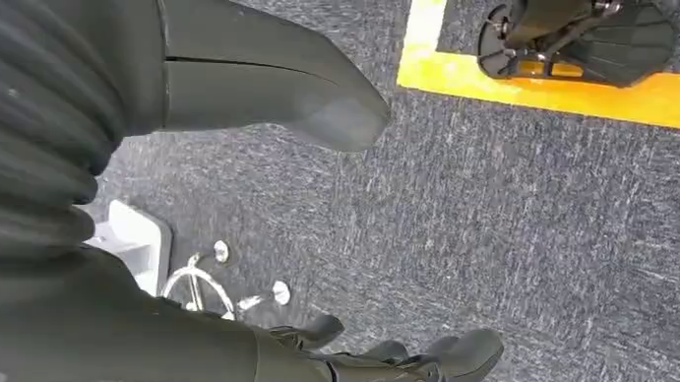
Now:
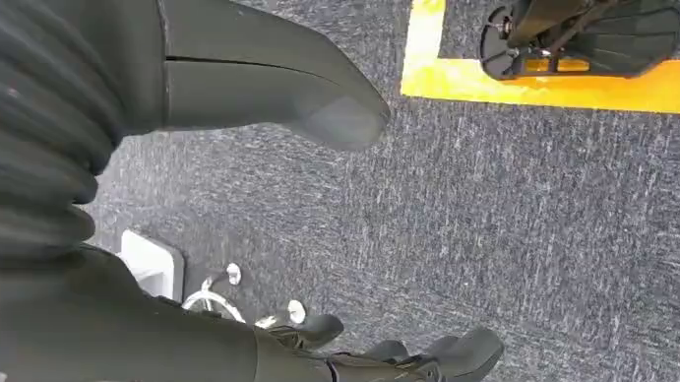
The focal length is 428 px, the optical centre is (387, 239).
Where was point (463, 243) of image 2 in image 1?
[448, 237]
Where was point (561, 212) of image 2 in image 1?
[545, 213]
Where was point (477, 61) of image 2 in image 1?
[474, 58]
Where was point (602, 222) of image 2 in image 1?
[584, 226]
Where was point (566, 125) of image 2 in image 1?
[556, 129]
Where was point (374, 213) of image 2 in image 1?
[363, 201]
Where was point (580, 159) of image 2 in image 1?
[567, 163]
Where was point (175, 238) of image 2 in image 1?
[164, 211]
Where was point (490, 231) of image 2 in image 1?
[475, 228]
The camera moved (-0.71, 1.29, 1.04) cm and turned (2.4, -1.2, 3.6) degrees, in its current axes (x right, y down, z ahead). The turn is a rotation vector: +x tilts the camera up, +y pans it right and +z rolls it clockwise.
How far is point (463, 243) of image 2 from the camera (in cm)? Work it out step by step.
In image 1: (448, 237)
Lens distortion: small
Corrected for the turn = (448, 237) rotated by (-2.4, 1.2, -3.6) degrees = (458, 251)
Parallax in y = 251 - 243 = 8 px, too small to triangulate
Estimated depth ≈ 71.0 cm
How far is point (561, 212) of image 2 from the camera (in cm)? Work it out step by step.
In image 1: (545, 213)
Lens distortion: small
Corrected for the turn = (545, 213) rotated by (-2.4, 1.2, -3.6) degrees = (554, 221)
Parallax in y = 221 - 212 = 9 px, too small to triangulate
Estimated depth ≈ 61.8 cm
